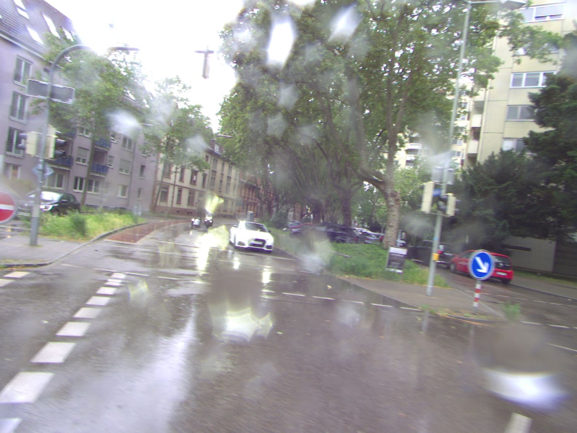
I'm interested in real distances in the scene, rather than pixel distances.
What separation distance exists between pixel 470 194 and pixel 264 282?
21.7m

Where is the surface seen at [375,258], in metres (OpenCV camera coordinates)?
(3.89, 1.83, 15.84)

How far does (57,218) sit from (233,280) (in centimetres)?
402

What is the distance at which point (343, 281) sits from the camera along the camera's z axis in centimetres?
1244

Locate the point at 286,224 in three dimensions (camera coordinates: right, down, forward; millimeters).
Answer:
(-182, 799, 33966)

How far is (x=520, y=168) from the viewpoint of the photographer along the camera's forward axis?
26.2 m

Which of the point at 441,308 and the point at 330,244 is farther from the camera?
the point at 330,244

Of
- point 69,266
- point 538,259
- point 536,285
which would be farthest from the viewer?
point 538,259

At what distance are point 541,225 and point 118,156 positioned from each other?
40956 millimetres

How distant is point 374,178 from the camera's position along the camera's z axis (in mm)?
18474

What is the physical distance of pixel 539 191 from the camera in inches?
890

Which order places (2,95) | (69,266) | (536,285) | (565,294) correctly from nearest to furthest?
(69,266) < (565,294) < (536,285) < (2,95)

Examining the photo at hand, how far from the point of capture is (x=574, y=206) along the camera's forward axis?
64.9 ft

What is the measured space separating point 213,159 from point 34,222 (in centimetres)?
5974

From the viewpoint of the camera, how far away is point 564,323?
9.08 metres

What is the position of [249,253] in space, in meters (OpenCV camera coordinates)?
(-1.77, 1.58, 15.80)

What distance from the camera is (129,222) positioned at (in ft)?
67.8

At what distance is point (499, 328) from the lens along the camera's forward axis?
7.49 meters

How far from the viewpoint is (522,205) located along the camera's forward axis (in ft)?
88.1

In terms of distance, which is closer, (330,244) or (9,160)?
(330,244)

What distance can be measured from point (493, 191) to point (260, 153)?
24546 millimetres

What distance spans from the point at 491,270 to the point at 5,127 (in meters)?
34.3

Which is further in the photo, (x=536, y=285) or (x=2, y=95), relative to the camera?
(x=2, y=95)
